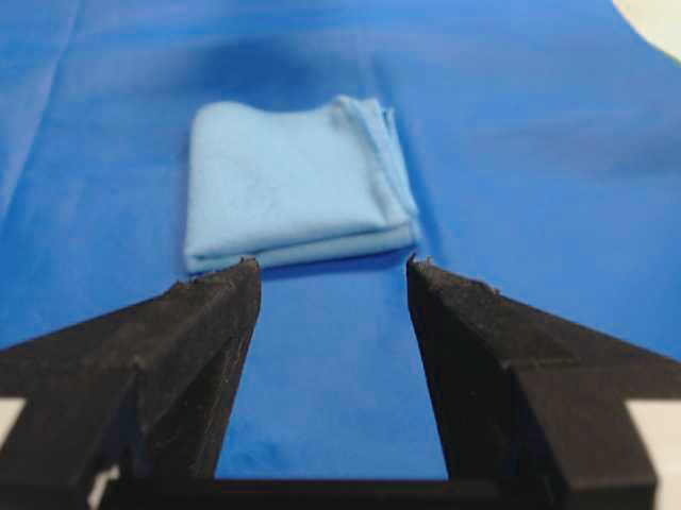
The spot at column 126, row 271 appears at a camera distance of 42.2 centimeters.
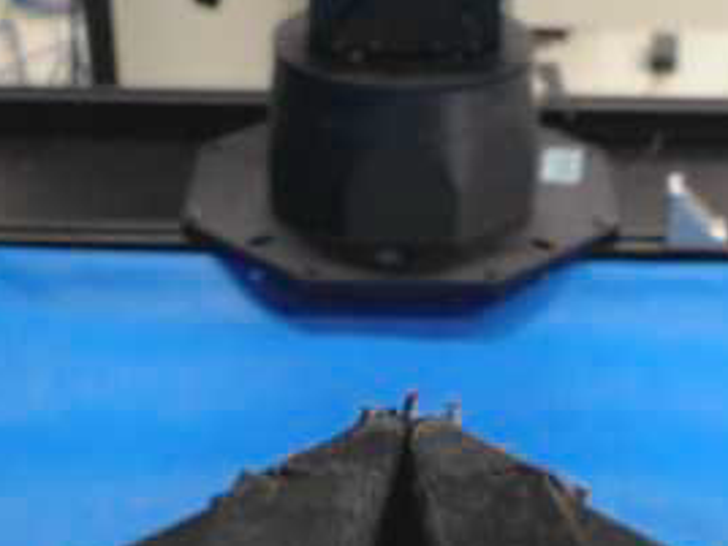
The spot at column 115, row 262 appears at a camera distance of 84.8 centimeters.
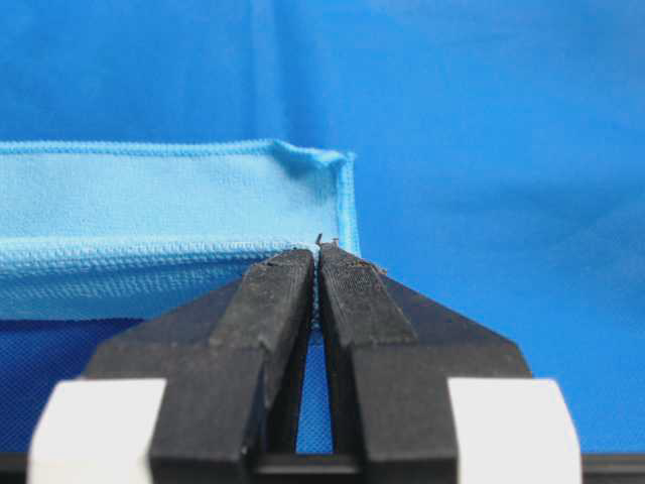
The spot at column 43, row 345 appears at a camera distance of 21.0 centimeters.
